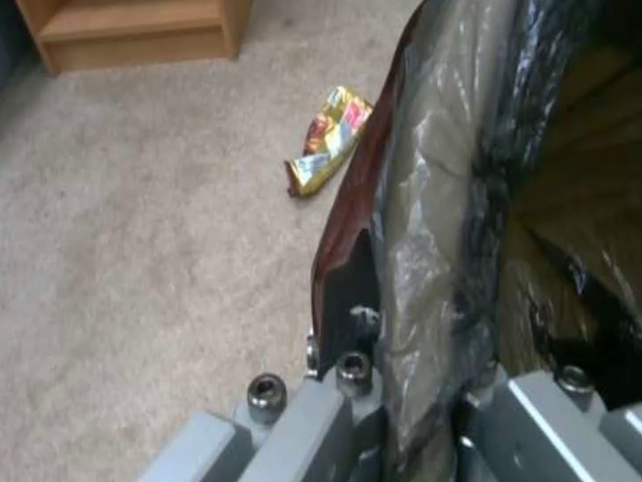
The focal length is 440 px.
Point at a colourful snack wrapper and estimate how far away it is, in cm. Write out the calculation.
Position in the image: (329, 142)
Endpoints: (295, 195), (359, 96)
Span in the image = sqrt((359 - 295)**2 + (195 - 96)**2) = 118 px
Physical span ~ 18.3 cm
Distance from the camera = focal length * physical span / span in the image = 440 * 18.3 / 118 = 68.2 cm
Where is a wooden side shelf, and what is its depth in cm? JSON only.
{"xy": [127, 11], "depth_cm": 86.7}
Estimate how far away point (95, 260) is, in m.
0.60
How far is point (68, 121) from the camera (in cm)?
79.3
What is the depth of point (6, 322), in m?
0.55
